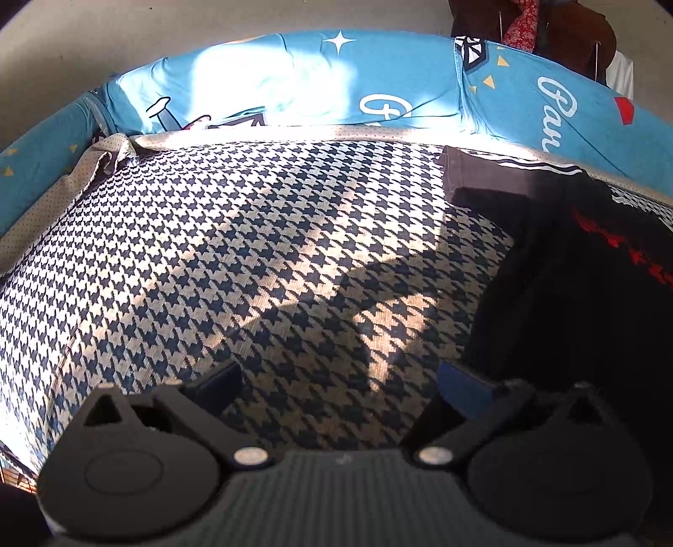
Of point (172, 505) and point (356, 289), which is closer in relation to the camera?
point (172, 505)

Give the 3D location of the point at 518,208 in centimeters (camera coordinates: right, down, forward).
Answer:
(19.6, -9.3, 30.4)

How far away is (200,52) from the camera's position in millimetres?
382

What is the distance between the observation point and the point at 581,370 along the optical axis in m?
0.176

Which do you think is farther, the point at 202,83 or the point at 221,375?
the point at 202,83

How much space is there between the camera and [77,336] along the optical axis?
21.3 cm

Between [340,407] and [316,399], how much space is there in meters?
0.016

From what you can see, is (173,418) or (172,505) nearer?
(172,505)

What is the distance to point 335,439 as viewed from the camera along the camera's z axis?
0.174 meters

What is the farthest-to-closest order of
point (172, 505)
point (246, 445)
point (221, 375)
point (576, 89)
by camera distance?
point (576, 89)
point (221, 375)
point (246, 445)
point (172, 505)

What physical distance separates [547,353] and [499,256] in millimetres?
118

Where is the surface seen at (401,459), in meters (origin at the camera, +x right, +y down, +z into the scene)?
(0.013, 0.037, 0.061)

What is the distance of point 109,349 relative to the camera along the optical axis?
0.210m

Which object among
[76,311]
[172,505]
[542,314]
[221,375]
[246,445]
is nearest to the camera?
[172,505]

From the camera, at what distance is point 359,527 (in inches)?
1.65

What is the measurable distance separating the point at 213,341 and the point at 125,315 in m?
0.102

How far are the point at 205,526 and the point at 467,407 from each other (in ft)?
0.311

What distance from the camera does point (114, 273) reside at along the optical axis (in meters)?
0.268

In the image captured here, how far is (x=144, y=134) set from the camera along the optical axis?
0.461m

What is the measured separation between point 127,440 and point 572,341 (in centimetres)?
26.5

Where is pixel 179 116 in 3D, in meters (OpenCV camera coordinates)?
(-0.295, -0.313, 0.445)

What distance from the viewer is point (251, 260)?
0.277 meters

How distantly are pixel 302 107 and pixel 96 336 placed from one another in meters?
0.418
